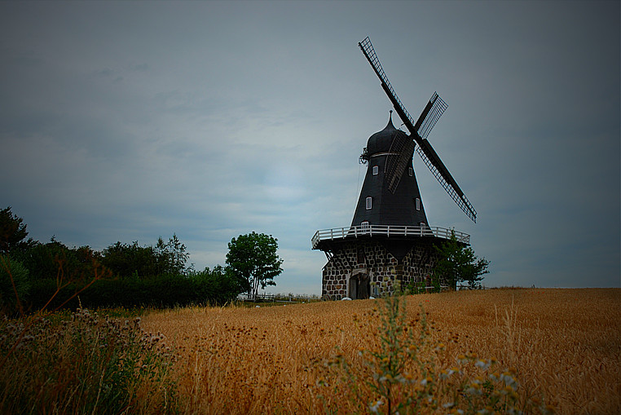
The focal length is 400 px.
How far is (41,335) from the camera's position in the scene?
15.2 ft

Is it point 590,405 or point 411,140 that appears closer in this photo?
point 590,405

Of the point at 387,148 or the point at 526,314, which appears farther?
the point at 387,148

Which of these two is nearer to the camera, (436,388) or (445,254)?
(436,388)

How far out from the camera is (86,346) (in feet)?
13.7

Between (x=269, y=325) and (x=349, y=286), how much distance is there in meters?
16.4

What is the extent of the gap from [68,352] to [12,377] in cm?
55

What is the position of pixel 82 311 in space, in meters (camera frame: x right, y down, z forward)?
(-2.74, 1.25, 4.82)

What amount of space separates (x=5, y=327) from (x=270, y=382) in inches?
138

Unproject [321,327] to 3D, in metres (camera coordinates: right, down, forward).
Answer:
(0.22, 2.36, 7.86)

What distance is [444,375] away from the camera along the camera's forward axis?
6.59 feet

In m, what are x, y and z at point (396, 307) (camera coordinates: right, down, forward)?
(0.52, 0.61, 2.42)

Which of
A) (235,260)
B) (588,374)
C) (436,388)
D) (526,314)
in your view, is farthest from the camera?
(235,260)

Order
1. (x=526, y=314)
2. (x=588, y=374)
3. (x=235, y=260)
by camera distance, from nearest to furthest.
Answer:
(x=588, y=374), (x=526, y=314), (x=235, y=260)

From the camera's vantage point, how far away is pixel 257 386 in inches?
150

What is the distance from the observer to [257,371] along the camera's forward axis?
4.35 meters

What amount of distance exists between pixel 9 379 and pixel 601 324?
30.9ft

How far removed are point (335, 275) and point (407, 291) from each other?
916 inches

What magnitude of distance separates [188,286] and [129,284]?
2520 millimetres

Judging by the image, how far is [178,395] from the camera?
393 cm

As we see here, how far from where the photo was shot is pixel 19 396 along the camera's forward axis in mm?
3393

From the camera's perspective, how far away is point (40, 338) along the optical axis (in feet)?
15.0

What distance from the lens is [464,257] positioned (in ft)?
69.7
